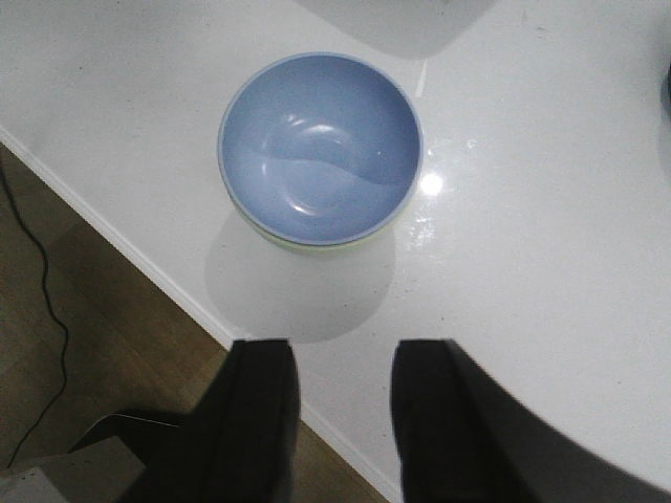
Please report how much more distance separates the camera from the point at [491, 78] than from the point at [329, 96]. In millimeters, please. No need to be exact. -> 77 mm
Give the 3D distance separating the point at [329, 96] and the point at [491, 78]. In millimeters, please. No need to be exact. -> 167 mm
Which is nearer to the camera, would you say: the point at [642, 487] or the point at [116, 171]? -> the point at [642, 487]
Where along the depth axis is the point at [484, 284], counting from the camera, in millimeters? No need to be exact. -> 378 mm
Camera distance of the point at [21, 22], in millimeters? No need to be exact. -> 496 mm
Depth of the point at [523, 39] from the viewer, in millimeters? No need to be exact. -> 481 mm
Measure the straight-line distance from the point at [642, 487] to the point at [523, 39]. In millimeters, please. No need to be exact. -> 484 mm
